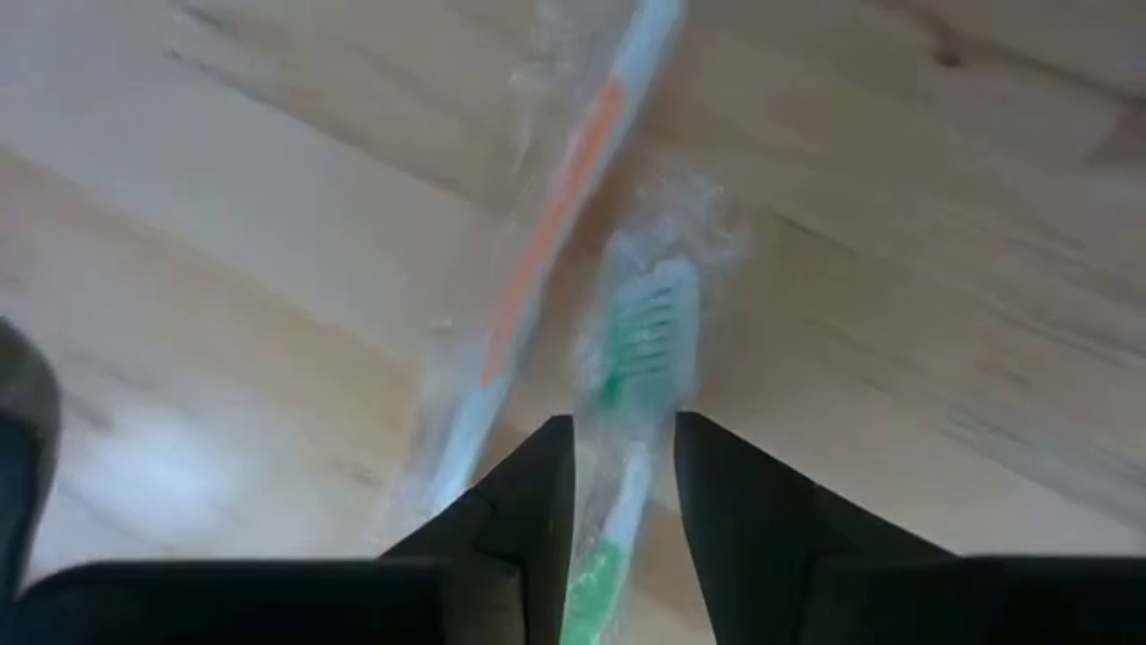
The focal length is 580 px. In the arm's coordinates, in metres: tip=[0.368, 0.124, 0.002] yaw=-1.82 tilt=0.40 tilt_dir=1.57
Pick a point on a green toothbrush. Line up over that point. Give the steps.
Green toothbrush: at (631, 366)
Going straight down, the gripper lands at: (637, 415)
Gap right in the image ≈ -0.003 m
Gap up in the image ≈ 0.011 m
Image right, in the arm's axes = (cos(yaw), sin(yaw)) = (cos(-1.82), sin(-1.82)) = (-0.247, -0.969)
Image up, in the arm's axes = (-sin(yaw), cos(yaw)) = (0.969, -0.247)
Move = gap right · image right + gap up · image up = -0.003 · (-0.247, -0.969) + 0.011 · (0.969, -0.247) = (0.011, 0.000) m
New position = tip + move = (0.368, 0.124) + (0.011, 0.000) = (0.379, 0.124) m
Distance to move = √(0.011² + 0.000²) = 0.011 m
Lined up already (within 0.02 m)? 0.011 < 0.02, so yes
